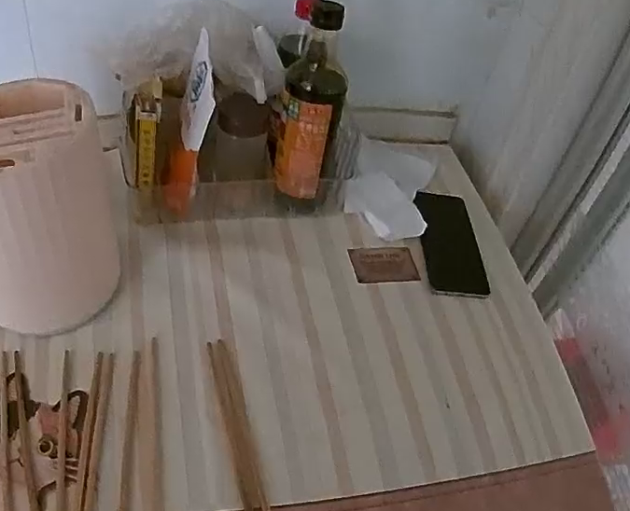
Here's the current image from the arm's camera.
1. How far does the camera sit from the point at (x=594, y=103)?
615 mm
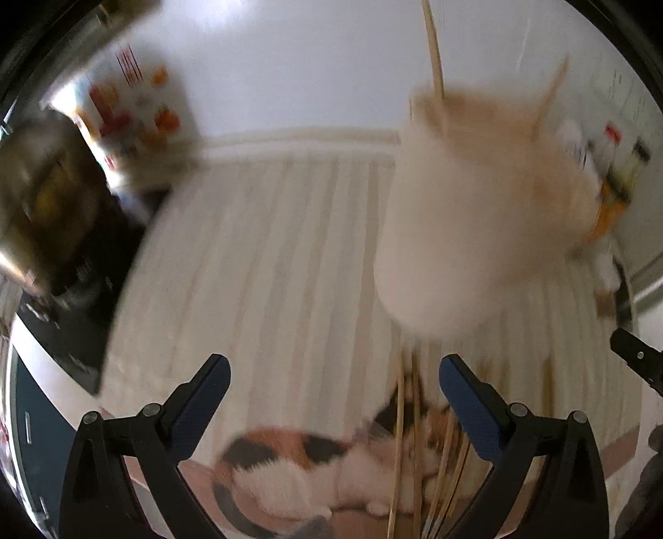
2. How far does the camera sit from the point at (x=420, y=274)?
171 mm
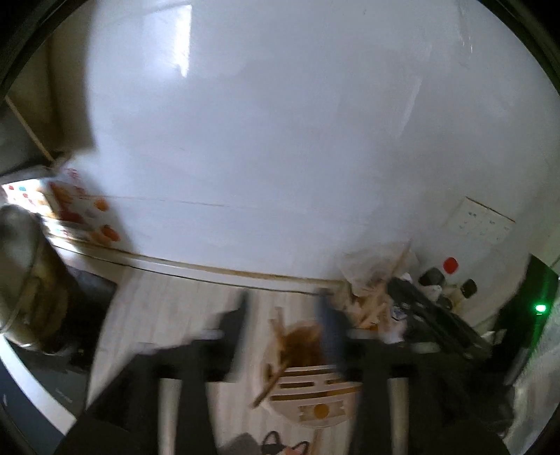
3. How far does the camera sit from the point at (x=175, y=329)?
386 mm
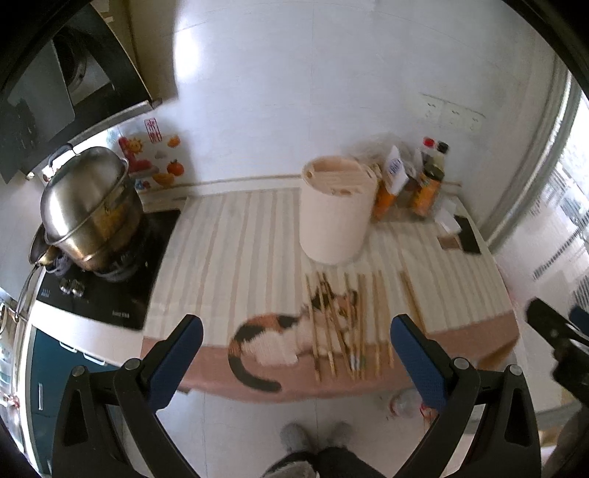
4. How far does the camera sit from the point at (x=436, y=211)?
552 mm
